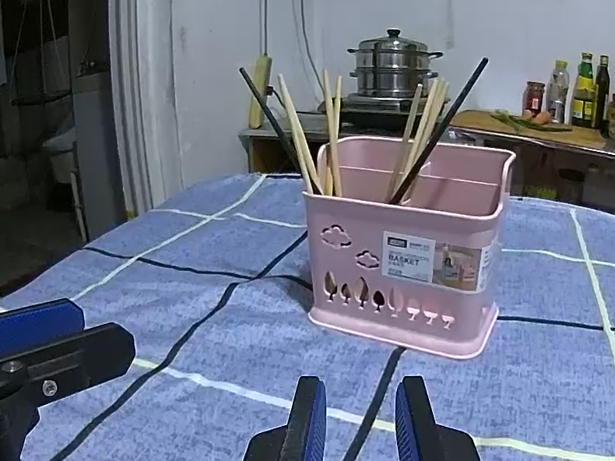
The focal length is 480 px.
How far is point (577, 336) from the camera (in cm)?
36.4
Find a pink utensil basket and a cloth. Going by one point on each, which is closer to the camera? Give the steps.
Pink utensil basket: pixel (405, 274), depth ≈ 34.5 cm
Cloth: pixel (205, 278), depth ≈ 45.7 cm
Compare the depths: 34.5 < 45.7
Closer: pink utensil basket
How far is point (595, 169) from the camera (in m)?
1.42
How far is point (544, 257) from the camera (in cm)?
51.0
